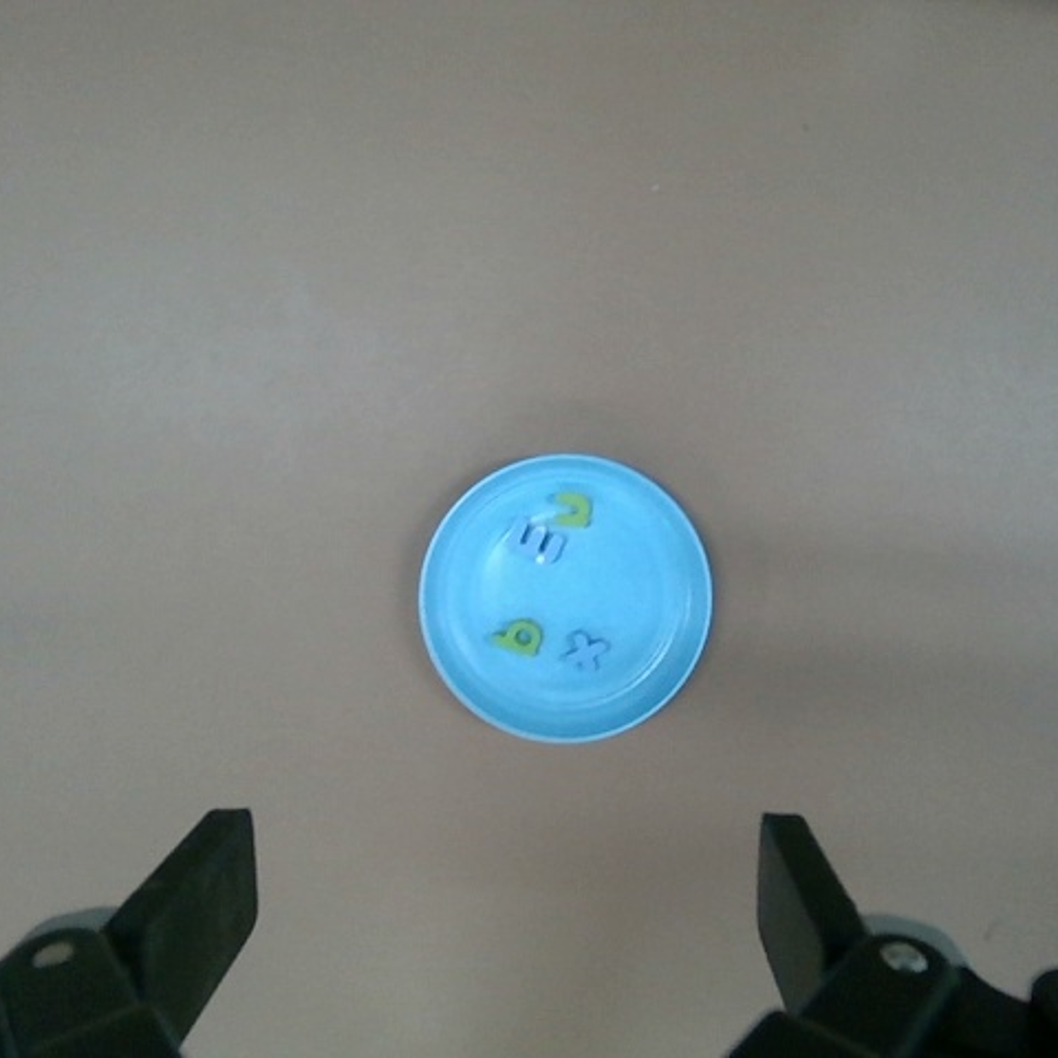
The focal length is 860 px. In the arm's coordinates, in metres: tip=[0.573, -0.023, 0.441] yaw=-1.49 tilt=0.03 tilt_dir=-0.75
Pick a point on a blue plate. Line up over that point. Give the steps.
Blue plate: pixel (565, 574)
Going straight down, the gripper lands at: (533, 584)
Offset right in the picture ≈ 0.023 m
Offset up in the picture ≈ 0.007 m
Picture right, in the arm's axes = (cos(yaw), sin(yaw)) = (cos(-1.49), sin(-1.49)) = (0.081, -0.997)
Picture up, in the arm's axes = (-sin(yaw), cos(yaw)) = (0.997, 0.081)
Move = offset right × picture right + offset up × picture up = 0.023 × (0.081, -0.997) + 0.007 × (0.997, 0.081) = (0.009, -0.022) m
Goal = tip + move = (0.573, -0.023) + (0.009, -0.022) = (0.582, -0.045) m
Length of the move = √(0.009² + (-0.022)²) = 0.024 m
Lined up to begin with (within 0.02 m)? 0.024 ≥ 0.02, so no
